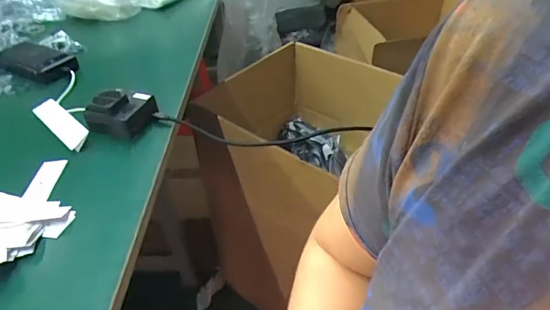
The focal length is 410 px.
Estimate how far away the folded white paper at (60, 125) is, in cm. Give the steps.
Edge pixels: (41, 103), (83, 145)
Actual size ≈ 8.4 cm
Size in pixels = √((83 − 41)² + (145 − 103)²) = 59 px
Distance = focal length × actual size ÷ size in pixels = 410 × 8.4 ÷ 59 = 58.4 cm
